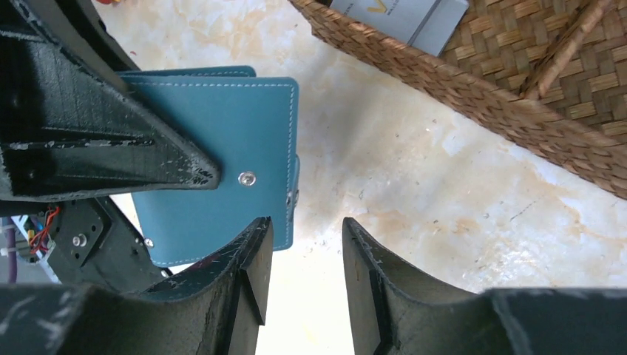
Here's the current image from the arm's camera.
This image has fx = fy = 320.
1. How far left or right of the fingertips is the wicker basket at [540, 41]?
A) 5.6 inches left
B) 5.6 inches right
B
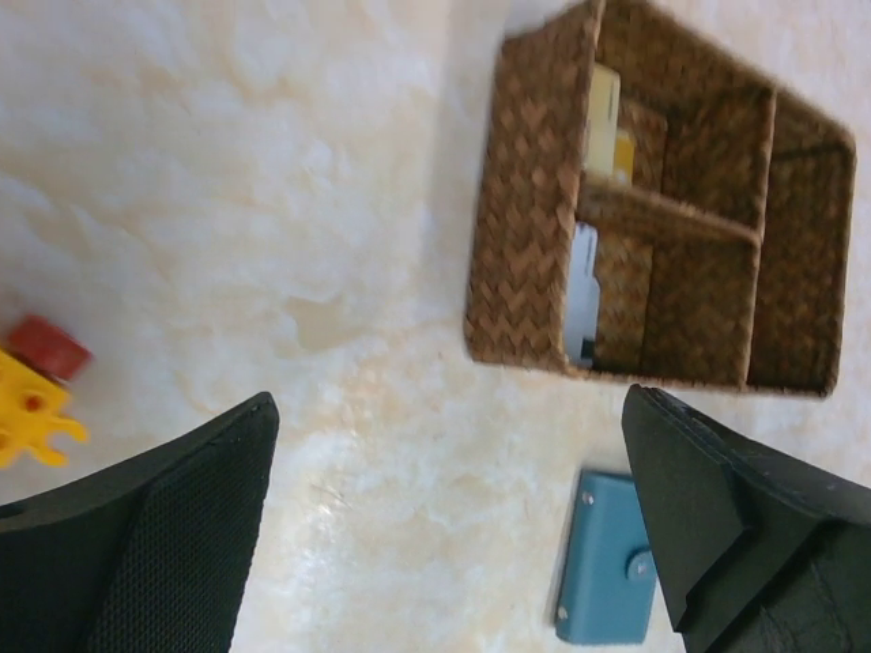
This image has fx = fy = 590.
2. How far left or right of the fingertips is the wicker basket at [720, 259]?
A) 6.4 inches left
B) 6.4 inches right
B
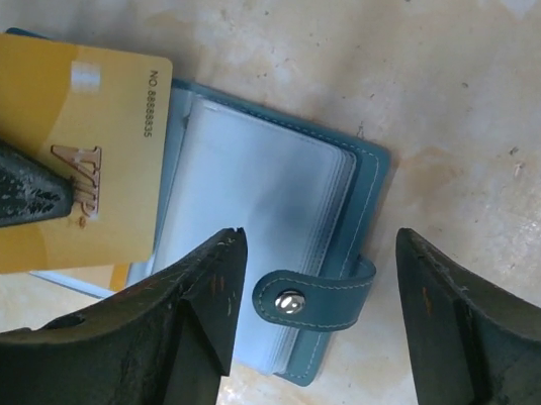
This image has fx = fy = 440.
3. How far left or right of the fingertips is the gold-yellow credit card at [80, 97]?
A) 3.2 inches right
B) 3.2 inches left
B
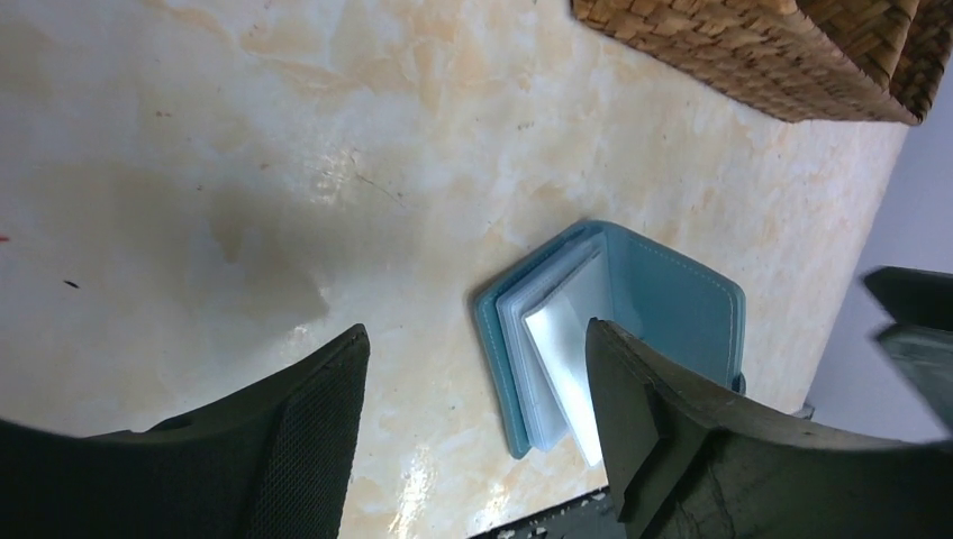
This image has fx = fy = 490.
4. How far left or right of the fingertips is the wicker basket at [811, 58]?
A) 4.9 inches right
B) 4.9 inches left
A
